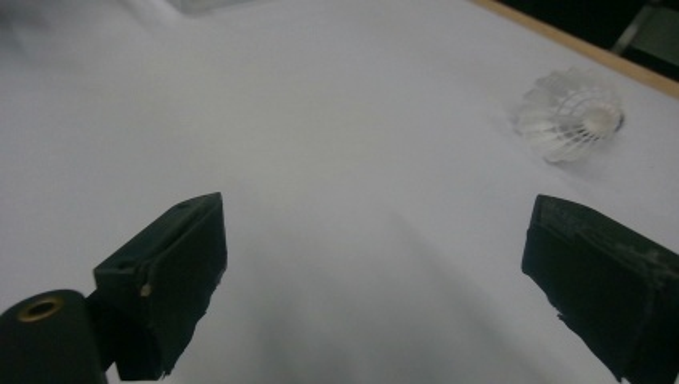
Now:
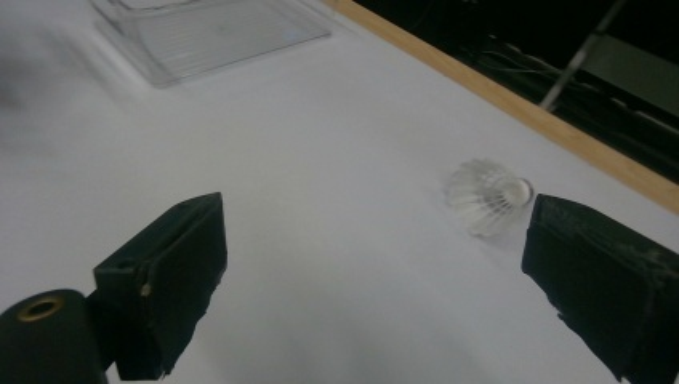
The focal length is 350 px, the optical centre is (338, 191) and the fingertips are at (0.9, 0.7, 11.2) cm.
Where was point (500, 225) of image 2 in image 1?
[581, 154]
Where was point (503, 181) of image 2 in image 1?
[585, 106]
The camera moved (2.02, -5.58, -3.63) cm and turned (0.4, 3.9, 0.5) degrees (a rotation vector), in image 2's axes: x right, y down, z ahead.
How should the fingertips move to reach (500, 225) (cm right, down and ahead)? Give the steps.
Same point in image 1: (581, 154)
Lens distortion: small
Without the rotation = (581, 154) rotated by (-0.4, -3.9, -0.5) degrees = (547, 156)
Shift in y = 156 - 225 = -69 px
Pixels from centre = 156 - 191 = -35 px
Depth = (focal length * move down - pixels from centre * move ahead) / shift = (350 * (-5.58) - (-35) * (-3.63)) / (-69) = (-1953 - 127.05) / (-69) = -2080.05 / (-69) = 30.1 cm
Right of the camera = (x - centre x) * depth / focal length = (500 - 338) * 30.1 / 350 = 13.9 cm
Down from the camera = (y - centre y) * depth / focal length = (225 - 191) * 30.1 / 350 = 2.9 cm
Offset = (right, down, depth) - fingertips = (13.9, 2.9, 30.1) - (0.9, 0.7, 11.2) = (13.0, 2.2, 18.9) cm
Is that point where the fingertips would close? no
